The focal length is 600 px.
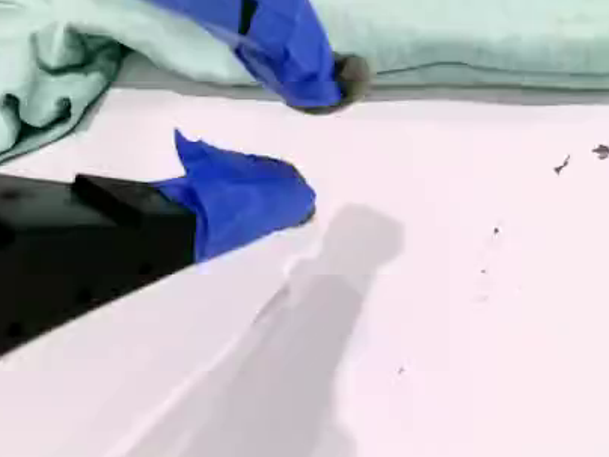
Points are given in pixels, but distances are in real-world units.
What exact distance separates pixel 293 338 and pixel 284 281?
17 millimetres

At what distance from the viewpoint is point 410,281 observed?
142 mm

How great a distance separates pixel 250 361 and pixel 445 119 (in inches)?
3.26

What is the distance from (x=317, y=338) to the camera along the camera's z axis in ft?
0.480

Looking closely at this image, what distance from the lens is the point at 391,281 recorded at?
0.473ft

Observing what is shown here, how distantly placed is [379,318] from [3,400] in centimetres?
11.1

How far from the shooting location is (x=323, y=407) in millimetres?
136

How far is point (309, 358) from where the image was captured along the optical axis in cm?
14.4

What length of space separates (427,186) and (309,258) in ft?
0.120

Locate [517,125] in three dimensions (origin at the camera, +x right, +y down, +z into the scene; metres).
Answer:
(0.055, -0.026, 0.151)

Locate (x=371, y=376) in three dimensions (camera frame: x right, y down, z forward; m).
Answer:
(0.015, 0.034, 0.136)

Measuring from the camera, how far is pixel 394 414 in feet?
0.426

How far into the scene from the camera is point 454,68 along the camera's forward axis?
6.46 inches

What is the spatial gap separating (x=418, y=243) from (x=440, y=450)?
0.160 ft

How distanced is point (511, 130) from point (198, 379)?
10.4 cm

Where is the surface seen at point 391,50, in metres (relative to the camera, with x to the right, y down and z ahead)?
(0.025, -0.051, 0.171)

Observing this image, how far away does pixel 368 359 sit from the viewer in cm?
13.8

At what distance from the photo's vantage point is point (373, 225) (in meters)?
0.157
